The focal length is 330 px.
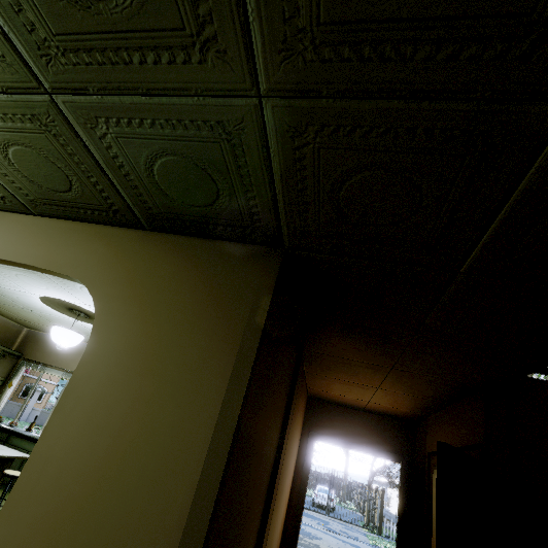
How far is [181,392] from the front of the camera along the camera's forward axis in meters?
1.71

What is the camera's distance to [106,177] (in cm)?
190

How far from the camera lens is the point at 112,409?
1.71 meters

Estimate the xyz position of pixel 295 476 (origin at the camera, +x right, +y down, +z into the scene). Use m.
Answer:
(0.36, 3.48, 5.64)

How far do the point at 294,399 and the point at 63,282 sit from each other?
9.88 feet

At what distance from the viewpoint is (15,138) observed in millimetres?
1794

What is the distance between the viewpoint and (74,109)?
1516mm

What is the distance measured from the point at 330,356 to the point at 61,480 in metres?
2.78

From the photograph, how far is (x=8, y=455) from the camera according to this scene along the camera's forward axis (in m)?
4.21

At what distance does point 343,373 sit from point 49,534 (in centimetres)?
337

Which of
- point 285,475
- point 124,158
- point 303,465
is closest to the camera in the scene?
point 124,158

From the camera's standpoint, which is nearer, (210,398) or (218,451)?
(218,451)

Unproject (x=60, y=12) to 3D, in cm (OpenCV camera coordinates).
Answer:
(-76, -92, 115)

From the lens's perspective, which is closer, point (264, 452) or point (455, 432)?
point (264, 452)

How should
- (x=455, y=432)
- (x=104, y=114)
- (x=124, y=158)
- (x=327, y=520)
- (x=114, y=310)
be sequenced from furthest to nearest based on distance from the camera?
(x=327, y=520), (x=455, y=432), (x=114, y=310), (x=124, y=158), (x=104, y=114)

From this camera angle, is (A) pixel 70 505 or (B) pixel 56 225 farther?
(B) pixel 56 225

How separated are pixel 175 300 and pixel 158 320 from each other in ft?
0.52

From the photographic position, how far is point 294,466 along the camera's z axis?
5419 millimetres

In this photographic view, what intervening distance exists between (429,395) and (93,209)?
4.15m

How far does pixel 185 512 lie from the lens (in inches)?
56.6

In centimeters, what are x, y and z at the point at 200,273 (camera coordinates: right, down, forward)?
(-47, 0, 208)

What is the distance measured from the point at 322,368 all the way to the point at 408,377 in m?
1.03

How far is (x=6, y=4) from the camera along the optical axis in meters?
1.17
